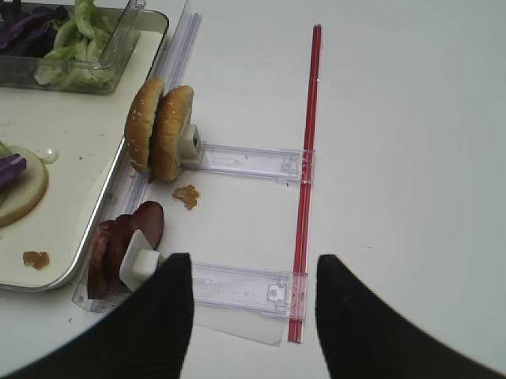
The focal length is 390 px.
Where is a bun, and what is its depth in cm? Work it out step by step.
Pixel: (141, 116)
Opposite edges: (134, 168), (149, 79)
Apparent size = √((149 - 134)² + (168 - 79)²) = 90 px
Physical size ≈ 7.7 cm
Distance from the camera = focal length × physical size / apparent size = 390 × 7.7 / 90 = 33.4 cm
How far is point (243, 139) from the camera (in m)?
0.413
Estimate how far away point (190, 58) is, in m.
0.482
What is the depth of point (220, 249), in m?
0.346
